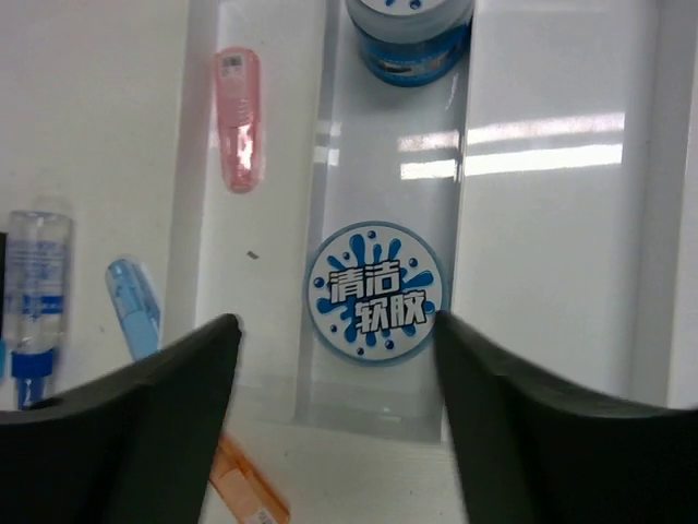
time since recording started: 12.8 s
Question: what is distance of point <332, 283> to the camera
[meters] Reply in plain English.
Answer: The camera is separated from point <332, 283> by 0.190 metres.

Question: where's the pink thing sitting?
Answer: it's in the left compartment of the white tray.

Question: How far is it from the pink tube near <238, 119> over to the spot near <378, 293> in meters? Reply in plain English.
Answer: The segment joining the pink tube near <238, 119> and the spot near <378, 293> has a length of 0.156 metres.

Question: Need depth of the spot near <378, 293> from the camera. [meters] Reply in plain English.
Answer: Relative to the camera, the spot near <378, 293> sits at a depth of 0.187 metres.

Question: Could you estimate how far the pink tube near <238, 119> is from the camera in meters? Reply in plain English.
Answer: The pink tube near <238, 119> lies at roughly 0.270 metres from the camera.

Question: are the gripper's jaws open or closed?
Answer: the jaws are open.

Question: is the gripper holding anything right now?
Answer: no, it doesn't look like it's holding anything.

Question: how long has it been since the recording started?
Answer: it's been 12.8 s since the recording started.

